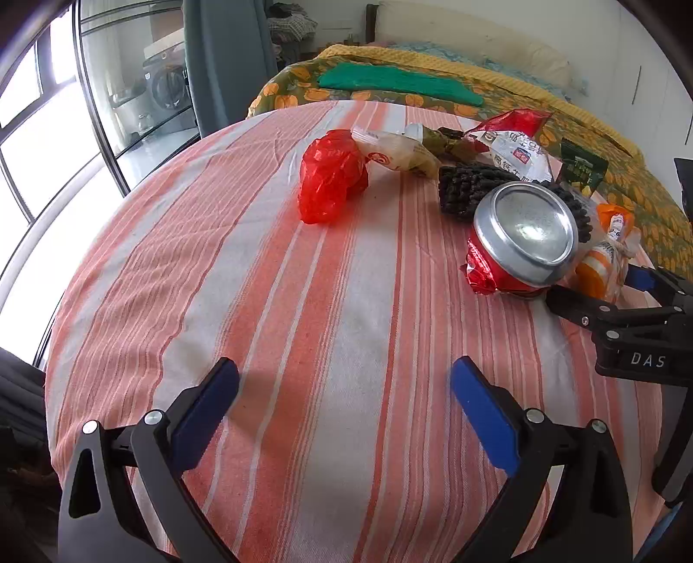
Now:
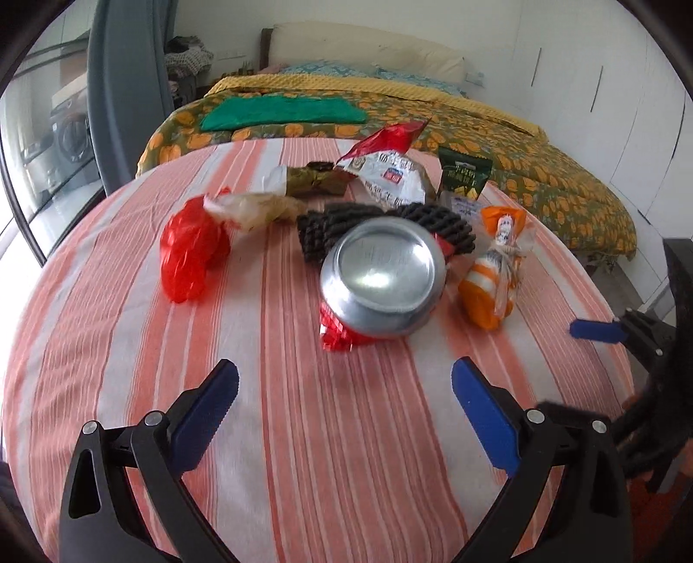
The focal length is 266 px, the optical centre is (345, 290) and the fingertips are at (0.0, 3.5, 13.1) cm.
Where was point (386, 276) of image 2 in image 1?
[534, 231]
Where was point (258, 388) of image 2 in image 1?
[389, 317]
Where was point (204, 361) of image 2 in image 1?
[332, 282]
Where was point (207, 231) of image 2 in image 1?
[355, 159]
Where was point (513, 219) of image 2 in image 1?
[624, 219]
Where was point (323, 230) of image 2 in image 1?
[471, 182]
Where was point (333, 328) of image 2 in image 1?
[479, 269]
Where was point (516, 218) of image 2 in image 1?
[626, 219]
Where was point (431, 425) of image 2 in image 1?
[541, 386]
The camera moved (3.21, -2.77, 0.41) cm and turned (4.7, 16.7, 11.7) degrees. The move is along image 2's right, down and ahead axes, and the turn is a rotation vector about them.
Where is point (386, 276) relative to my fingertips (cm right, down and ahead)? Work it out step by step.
Same point in image 1: (534, 231)
Lens distortion: too large to triangulate
Depth ≈ 12.2 cm
Right of the camera = (x − centre x) × depth ÷ focal length = (386 − 345) × 12.2 ÷ 266 = 1.9 cm
Down from the camera = (y − centre y) × depth ÷ focal length = (276 − 290) × 12.2 ÷ 266 = -0.6 cm
From the fingertips = (right, down, depth) − fingertips = (1.9, -0.6, 12.2) − (0.0, 3.5, 13.1) = (1.9, -4.1, -0.9) cm
Would closing now pinch that exact spot? no
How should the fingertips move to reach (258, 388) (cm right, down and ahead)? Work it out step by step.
Same point in image 1: (389, 317)
Lens distortion: too large to triangulate
Depth ≈ 12.6 cm
Right of the camera ≈ -4.5 cm
Down from the camera ≈ 5.1 cm
From the fingertips = (right, down, depth) − fingertips = (-4.5, 5.1, 12.6) − (0.0, 3.5, 13.1) = (-4.5, 1.6, -0.5) cm
Would closing now pinch that exact spot? maybe
